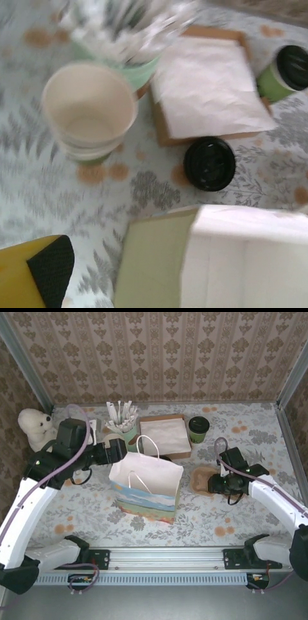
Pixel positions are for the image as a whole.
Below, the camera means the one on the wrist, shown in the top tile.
**Question:** How far should the end effector advance along its axis to be level with the black lid located at (210, 164)? (Unit: cm) Just the number.
**Answer:** 30.3

**Question:** Should the jaws be shifted right to match up with the black lid located at (210, 164)?
**Answer:** yes

